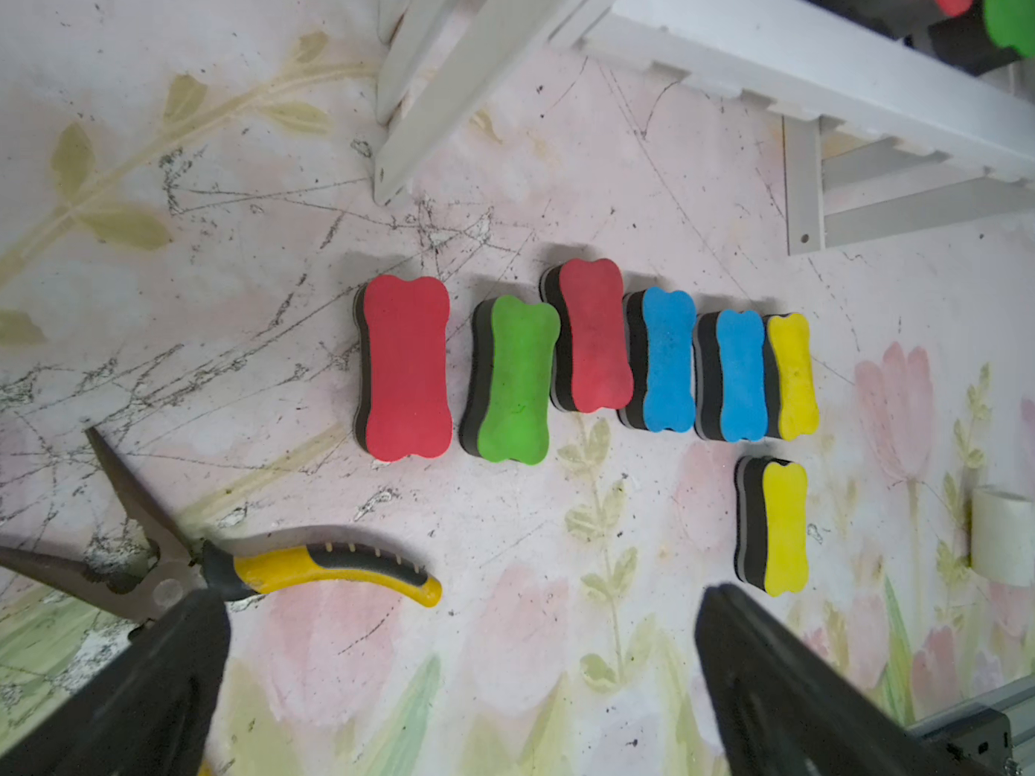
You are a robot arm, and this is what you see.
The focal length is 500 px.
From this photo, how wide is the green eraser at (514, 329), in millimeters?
37 mm.
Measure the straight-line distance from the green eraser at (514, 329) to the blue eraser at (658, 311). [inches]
3.5 in.
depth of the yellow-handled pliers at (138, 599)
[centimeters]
17.3 cm.
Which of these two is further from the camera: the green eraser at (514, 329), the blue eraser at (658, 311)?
The blue eraser.
